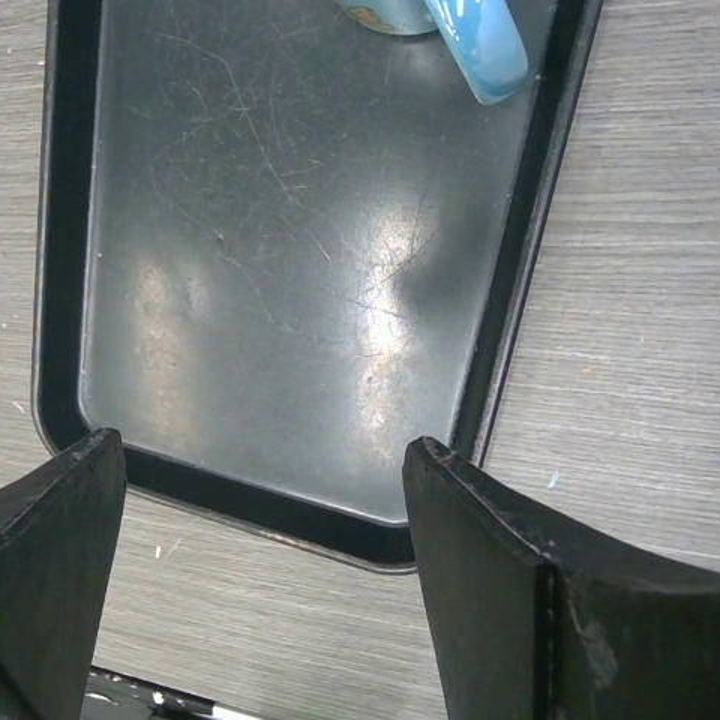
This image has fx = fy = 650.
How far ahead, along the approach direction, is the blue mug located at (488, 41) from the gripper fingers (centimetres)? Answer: ~10.9 centimetres
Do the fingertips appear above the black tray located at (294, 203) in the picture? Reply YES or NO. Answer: NO
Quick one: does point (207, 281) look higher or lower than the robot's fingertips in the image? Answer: higher
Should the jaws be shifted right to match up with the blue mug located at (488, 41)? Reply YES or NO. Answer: YES
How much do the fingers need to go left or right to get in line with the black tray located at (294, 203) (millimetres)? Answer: right by 13 millimetres
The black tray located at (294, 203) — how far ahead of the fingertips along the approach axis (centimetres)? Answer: ~17.9 centimetres
